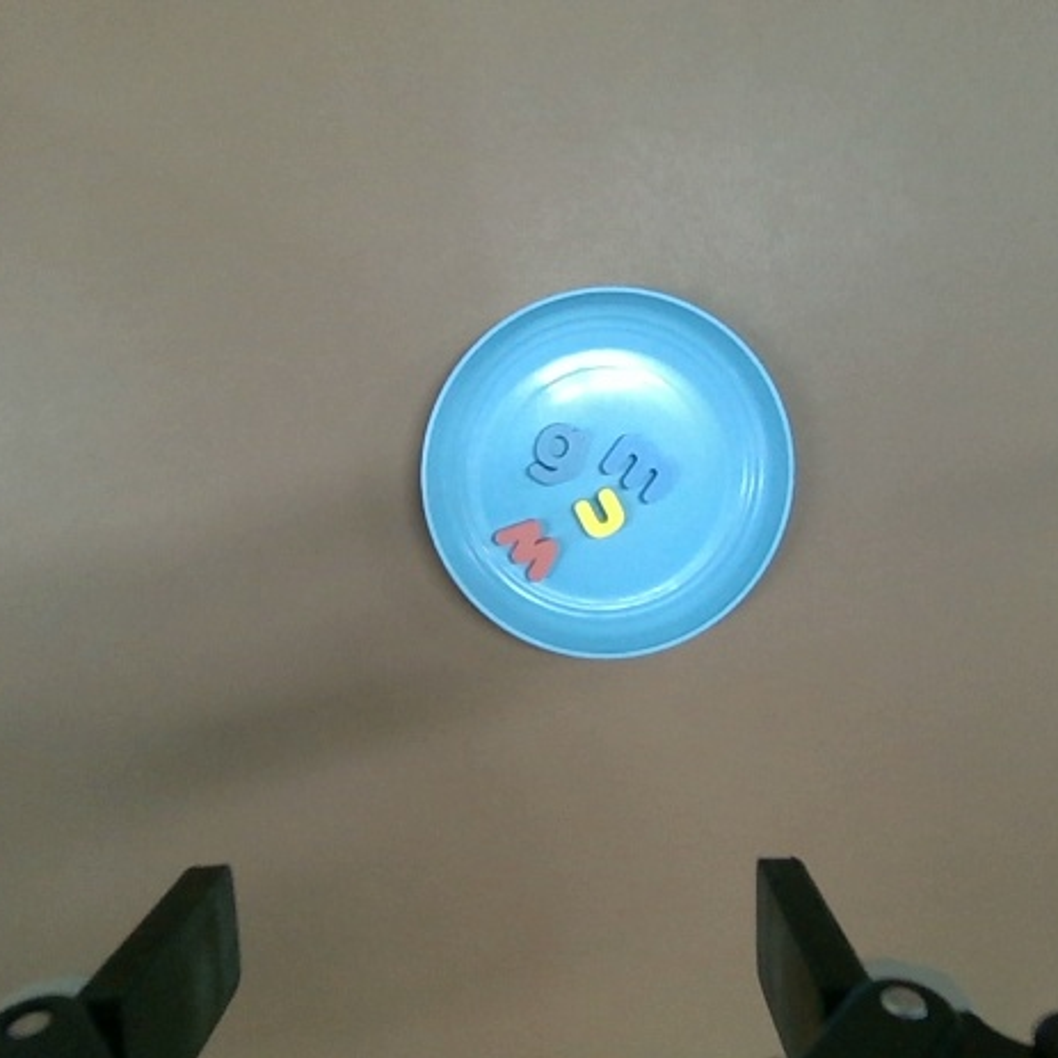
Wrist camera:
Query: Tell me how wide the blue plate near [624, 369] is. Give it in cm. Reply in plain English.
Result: The physical width of the blue plate near [624, 369] comes out to 19.9 cm.
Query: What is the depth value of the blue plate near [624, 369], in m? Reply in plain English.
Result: From the lens, the blue plate near [624, 369] is about 0.474 m away.
